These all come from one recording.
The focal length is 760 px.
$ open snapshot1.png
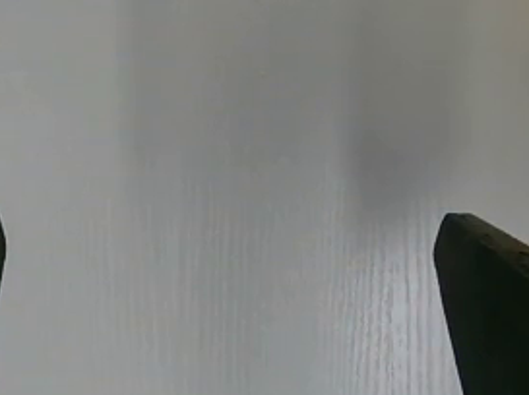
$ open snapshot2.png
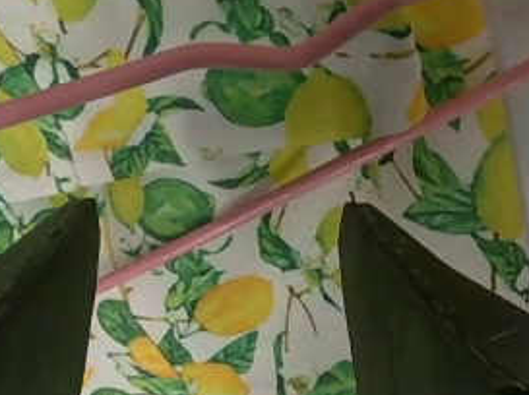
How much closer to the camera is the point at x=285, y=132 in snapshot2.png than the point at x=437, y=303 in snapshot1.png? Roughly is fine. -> 18 centimeters
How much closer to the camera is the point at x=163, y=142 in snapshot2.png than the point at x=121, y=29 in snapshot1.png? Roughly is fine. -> 23 centimeters
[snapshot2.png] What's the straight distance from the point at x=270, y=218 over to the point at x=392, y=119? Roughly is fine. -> 4 centimeters
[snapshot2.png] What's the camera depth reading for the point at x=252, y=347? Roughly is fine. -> 21 centimeters
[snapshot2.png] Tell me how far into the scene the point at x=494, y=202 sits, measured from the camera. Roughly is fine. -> 18 centimeters
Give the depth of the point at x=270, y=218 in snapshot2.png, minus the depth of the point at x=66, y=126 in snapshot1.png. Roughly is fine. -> -23 centimeters
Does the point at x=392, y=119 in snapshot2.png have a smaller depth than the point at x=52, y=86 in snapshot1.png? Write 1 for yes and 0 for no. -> 1
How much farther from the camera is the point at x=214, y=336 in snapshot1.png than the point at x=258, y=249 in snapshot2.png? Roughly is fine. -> 19 centimeters
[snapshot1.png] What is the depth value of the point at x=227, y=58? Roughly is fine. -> 40 centimeters
